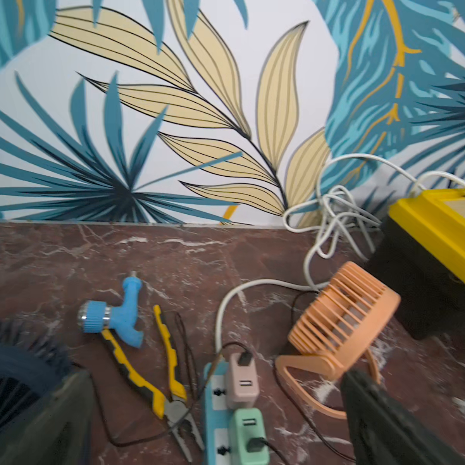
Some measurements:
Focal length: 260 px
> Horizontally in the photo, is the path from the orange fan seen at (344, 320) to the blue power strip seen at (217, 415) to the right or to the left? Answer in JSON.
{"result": "left"}
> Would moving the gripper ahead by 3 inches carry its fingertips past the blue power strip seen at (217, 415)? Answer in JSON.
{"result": false}
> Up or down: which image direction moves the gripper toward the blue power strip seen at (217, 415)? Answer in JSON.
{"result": "down"}
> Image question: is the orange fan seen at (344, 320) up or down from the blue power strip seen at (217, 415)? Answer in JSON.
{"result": "up"}
